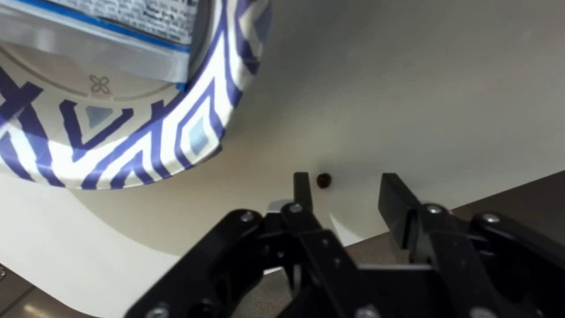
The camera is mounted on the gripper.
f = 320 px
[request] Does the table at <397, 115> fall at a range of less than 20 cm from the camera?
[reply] Yes.
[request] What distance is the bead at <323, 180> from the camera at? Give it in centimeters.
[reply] The camera sees the bead at <323, 180> at a depth of 18.0 cm.
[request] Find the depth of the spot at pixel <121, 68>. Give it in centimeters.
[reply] The spot at pixel <121, 68> lies at roughly 12.1 cm from the camera.
